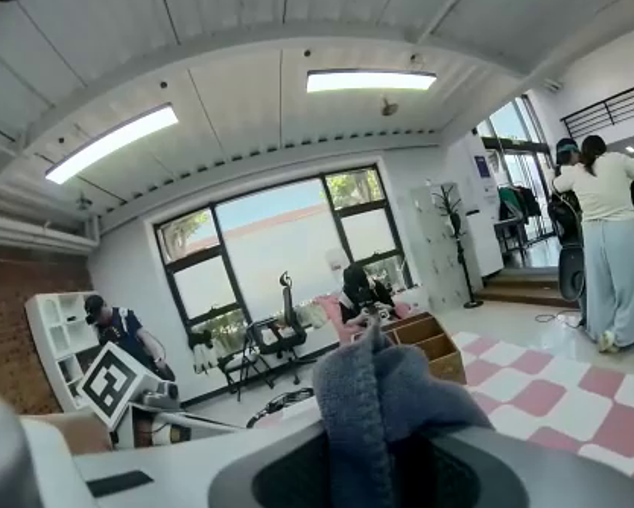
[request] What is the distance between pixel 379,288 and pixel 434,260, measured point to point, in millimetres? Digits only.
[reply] 1544
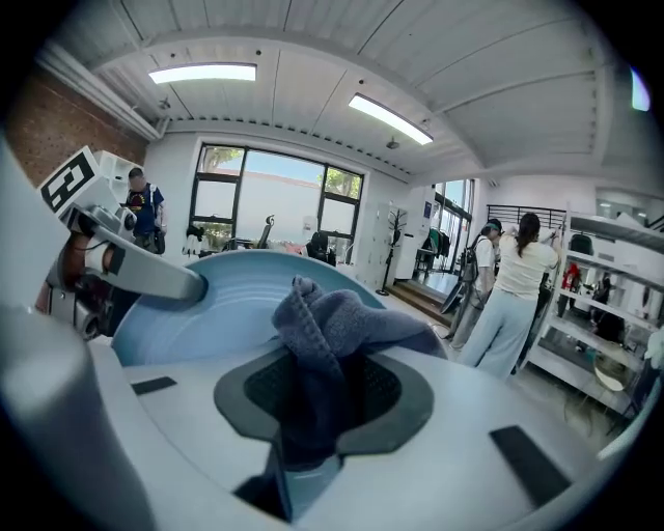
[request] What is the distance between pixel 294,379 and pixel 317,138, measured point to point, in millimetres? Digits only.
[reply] 3596
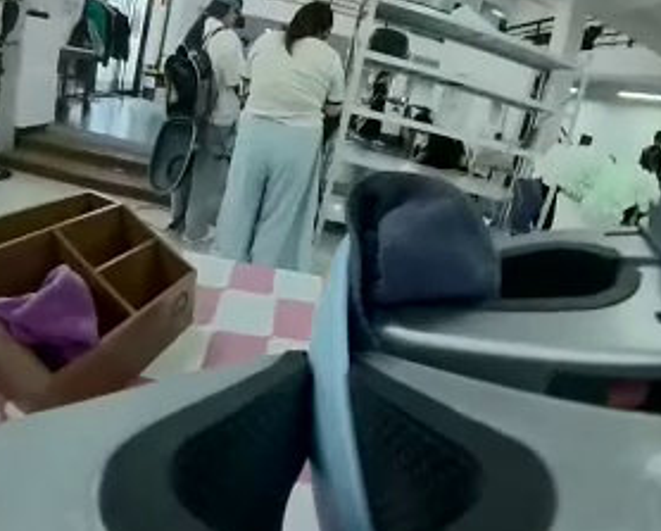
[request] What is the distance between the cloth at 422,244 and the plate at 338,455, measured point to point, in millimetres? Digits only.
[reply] 65
